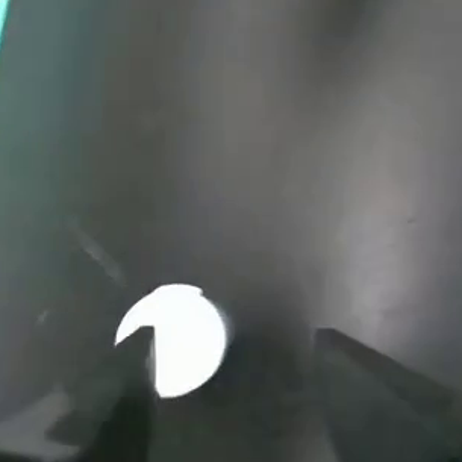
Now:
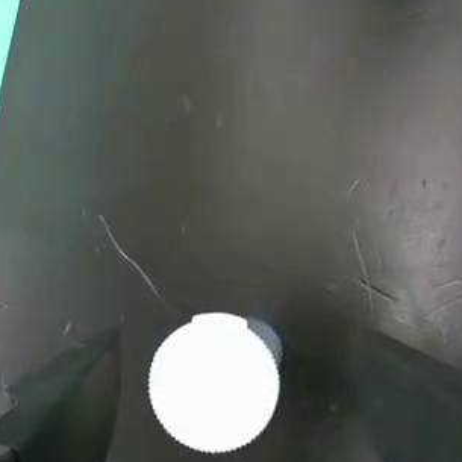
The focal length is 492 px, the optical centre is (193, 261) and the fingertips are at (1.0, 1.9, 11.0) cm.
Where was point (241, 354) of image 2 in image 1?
[195, 321]
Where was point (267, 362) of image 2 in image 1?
[216, 329]
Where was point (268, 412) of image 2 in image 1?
[211, 371]
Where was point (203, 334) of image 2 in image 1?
[166, 301]
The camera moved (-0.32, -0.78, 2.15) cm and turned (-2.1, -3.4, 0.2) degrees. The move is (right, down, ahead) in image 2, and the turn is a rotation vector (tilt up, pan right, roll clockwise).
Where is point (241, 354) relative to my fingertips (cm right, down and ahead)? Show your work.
Match in image 1: (195, 321)
Lens distortion: small
With the camera's turn undone = (195, 321) rotated by (2.1, 3.4, -0.2) degrees = (224, 303)
Shift in y = 303 − 354 = -51 px
Pixels from centre = 303 − 261 = 42 px
Depth = (focal length × move down − pixels from centre × move ahead) / shift = (492 × (-0.78) − 42 × 2.15) / (-51) = (-383.76 − 90.3) / (-51) = -474.06 / (-51) = 9.3 cm
Right of the camera = (x − centre x) × depth / focal length = (241 − 193) × 9.3 / 492 = 0.9 cm
Down from the camera = (y − centre y) × depth / focal length = (354 − 261) × 9.3 / 492 = 1.8 cm
Offset = (right, down, depth) − fingertips = (0.9, 1.8, 9.3) − (1.0, 1.9, 11.0) = (-0.1, -0.1, -1.7) cm
Would closing now pinch that exact spot? yes
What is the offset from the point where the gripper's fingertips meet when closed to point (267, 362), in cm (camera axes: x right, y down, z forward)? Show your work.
Match in image 1: (216, 329)
Lens distortion: small
With the camera's turn undone = (216, 329) rotated by (2.1, 3.4, -0.2) degrees = (245, 311)
Shift in y = 311 − 362 = -51 px
Pixels from centre = 311 − 261 = 50 px
Depth = (focal length × move down − pixels from centre × move ahead) / shift = (492 × (-0.78) − 50 × 2.15) / (-51) = (-383.76 − 107.5) / (-51) = -491.26 / (-51) = 9.6 cm
Right of the camera = (x − centre x) × depth / focal length = (267 − 193) × 9.6 / 492 = 1.4 cm
Down from the camera = (y − centre y) × depth / focal length = (362 − 261) × 9.6 / 492 = 2.0 cm
Offset = (right, down, depth) − fingertips = (1.4, 2.0, 9.6) − (1.0, 1.9, 11.0) = (0.4, 0.1, -1.4) cm
Would closing now pinch that exact spot? yes
